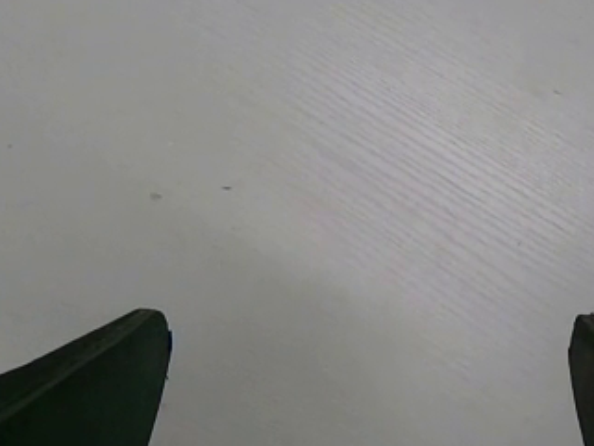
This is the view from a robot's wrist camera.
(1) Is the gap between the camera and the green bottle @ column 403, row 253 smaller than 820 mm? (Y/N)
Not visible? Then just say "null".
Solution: null
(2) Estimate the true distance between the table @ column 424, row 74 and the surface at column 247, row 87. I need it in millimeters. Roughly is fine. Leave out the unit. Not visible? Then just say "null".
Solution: 93
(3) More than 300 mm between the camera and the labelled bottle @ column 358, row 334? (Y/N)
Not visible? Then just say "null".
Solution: null
